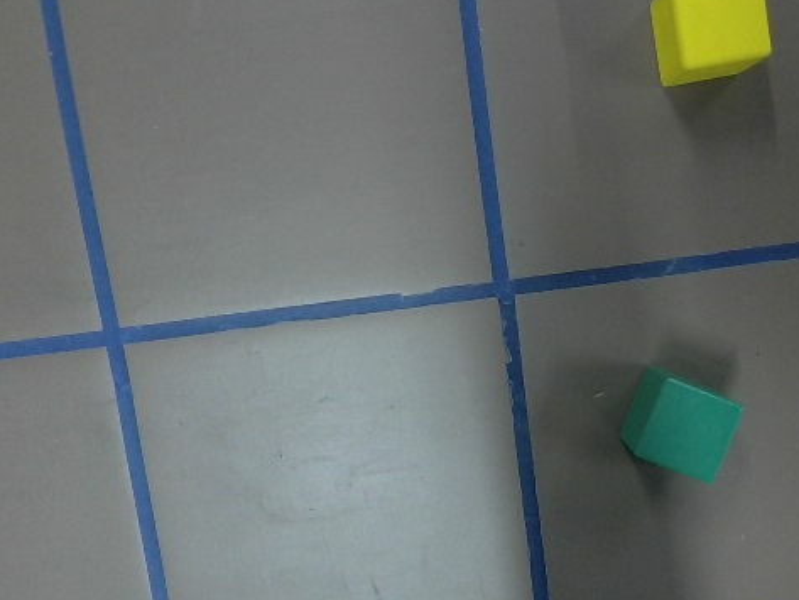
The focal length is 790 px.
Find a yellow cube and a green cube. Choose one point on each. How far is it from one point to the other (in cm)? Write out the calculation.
Yellow cube: at (713, 22), depth ≈ 41.5 cm
Green cube: at (681, 423), depth ≈ 43.6 cm
Offset across the image ≈ 21.3 cm
Depth offset = 43.6 - 41.5 = 2.1 cm
Distance = sqrt(offset across the image^2 + depth offset^2) = sqrt(21.3^2 + 2.1^2) = 21.4 cm
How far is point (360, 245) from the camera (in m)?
0.468
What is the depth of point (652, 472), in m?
0.501
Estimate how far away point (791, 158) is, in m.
0.469
